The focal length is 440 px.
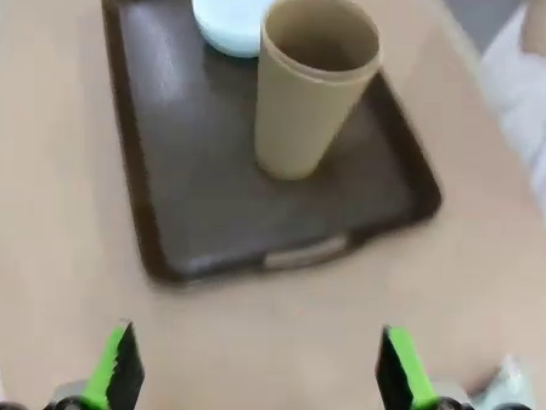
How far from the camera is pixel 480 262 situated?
1.347ft

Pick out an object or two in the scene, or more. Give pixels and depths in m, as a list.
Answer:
- bare table (225, 323): 0.360 m
- blue bowl (238, 7): 0.429 m
- tan cup (315, 78): 0.270 m
- brown tray (189, 163): 0.412 m

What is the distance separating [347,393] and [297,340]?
64mm

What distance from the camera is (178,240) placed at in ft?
1.249

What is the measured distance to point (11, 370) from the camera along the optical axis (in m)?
0.317

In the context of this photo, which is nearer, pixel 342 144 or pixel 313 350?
pixel 313 350

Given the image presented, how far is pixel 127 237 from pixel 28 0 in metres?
0.382

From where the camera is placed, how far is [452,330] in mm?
380

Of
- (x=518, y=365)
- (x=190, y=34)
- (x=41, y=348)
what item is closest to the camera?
(x=41, y=348)

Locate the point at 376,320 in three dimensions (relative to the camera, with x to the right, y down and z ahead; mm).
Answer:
(92, 102, 376)

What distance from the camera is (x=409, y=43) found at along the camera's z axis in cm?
52.0

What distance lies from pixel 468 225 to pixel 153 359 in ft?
1.080

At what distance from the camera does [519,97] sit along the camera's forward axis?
23.49 inches

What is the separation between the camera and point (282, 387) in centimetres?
34.3

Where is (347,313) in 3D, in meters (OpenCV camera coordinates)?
(0.065, 0.094, 0.375)

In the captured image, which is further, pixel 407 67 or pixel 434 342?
pixel 407 67

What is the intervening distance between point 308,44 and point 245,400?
29.2 cm

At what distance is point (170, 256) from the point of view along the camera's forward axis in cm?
37.3
